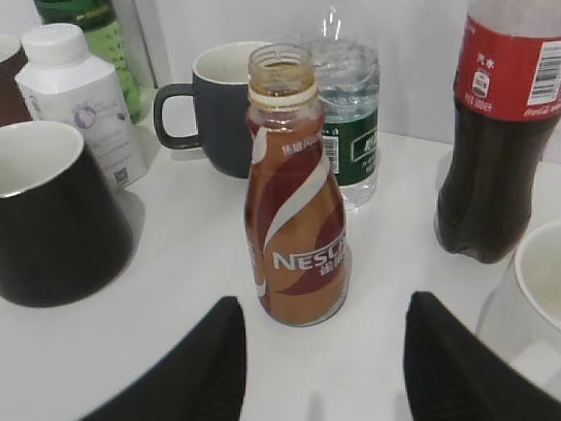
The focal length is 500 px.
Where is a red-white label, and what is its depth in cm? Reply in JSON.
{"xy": [512, 77], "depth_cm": 26.3}
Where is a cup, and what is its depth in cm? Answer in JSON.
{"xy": [65, 229], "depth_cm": 30.6}
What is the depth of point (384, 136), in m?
0.475
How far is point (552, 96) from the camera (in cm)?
27.0
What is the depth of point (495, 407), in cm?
7.5
